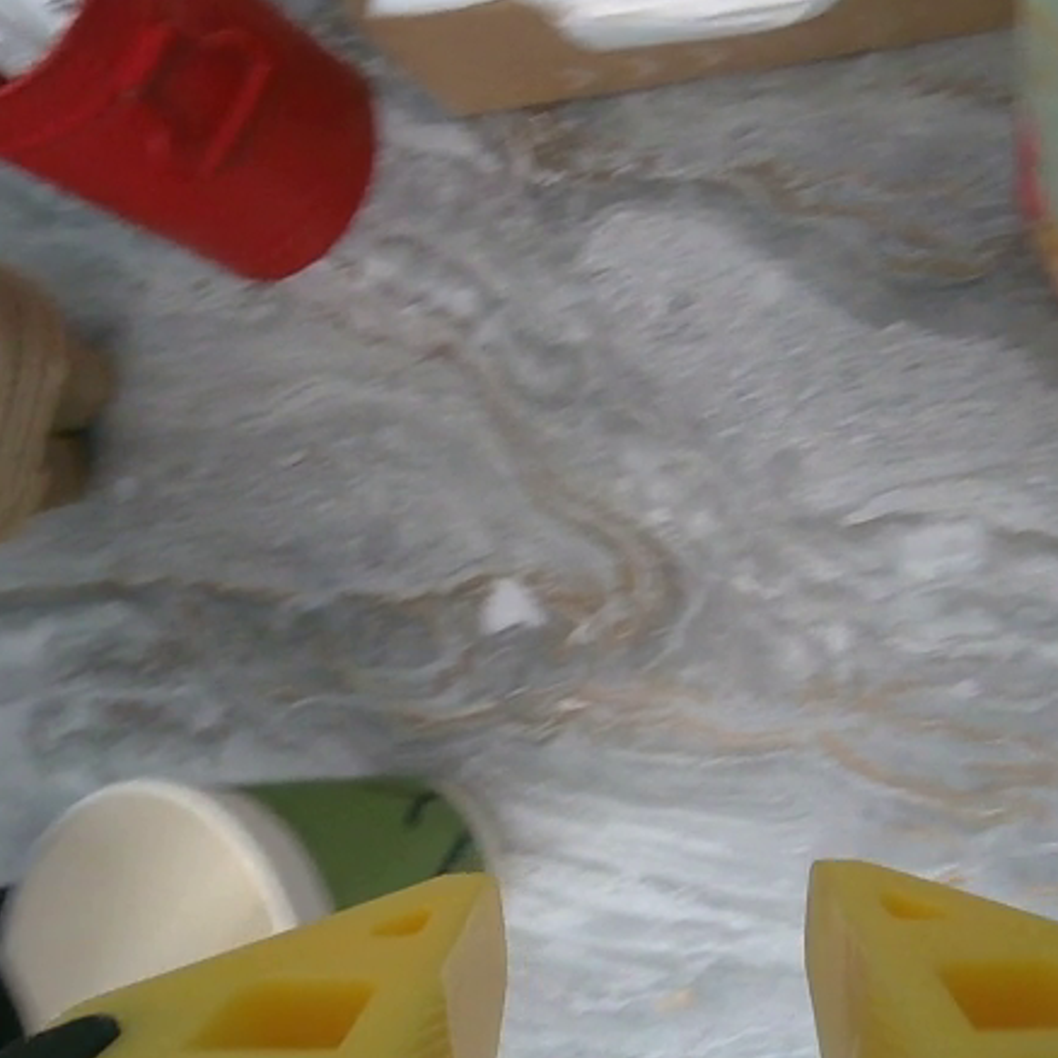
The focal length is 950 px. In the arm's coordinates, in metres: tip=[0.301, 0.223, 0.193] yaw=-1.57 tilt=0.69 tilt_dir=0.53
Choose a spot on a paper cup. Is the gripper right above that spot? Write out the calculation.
Paper cup: pixel (153, 878)
Spot straight below the gripper: (902, 763)
Gap right in the picture ≈ -0.153 m
Gap up in the picture ≈ -0.020 m
Picture right, in the arm's axes = (cos(yaw), sin(yaw)) = (cos(-1.57), sin(-1.57)) = (0.001, -1.000)
Picture up, in the arm's axes = (-sin(yaw), cos(yaw)) = (1.000, 0.001)
Move = gap right · picture right + gap up · picture up = -0.153 · (0.001, -1.000) + (-0.020) · (1.000, 0.001) = (-0.020, 0.153) m
Target = tip + move = (0.301, 0.223) + (-0.020, 0.153) = (0.281, 0.376) m
Distance to move = √((-0.020)² + 0.153²) = 0.154 m
Lined up (within 0.02 m)? 0.154 ≥ 0.02, so no
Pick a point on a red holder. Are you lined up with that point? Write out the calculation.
Red holder: pixel (182, 107)
Spot straight below the gripper: (902, 763)
Gap right in the picture ≈ -0.177 m
Gap up in the picture ≈ 0.186 m
Picture right, in the arm's axes = (cos(yaw), sin(yaw)) = (cos(-1.57), sin(-1.57)) = (0.001, -1.000)
Picture up, in the arm's axes = (-sin(yaw), cos(yaw)) = (1.000, 0.001)
Move = gap right · picture right + gap up · picture up = -0.177 · (0.001, -1.000) + 0.186 · (1.000, 0.001) = (0.186, 0.177) m
Target = tip + move = (0.301, 0.223) + (0.186, 0.177) = (0.487, 0.400) m
Distance to move = √(0.186² + 0.177²) = 0.257 m
Lined up (within 0.02 m)? 0.257 ≥ 0.02, so no
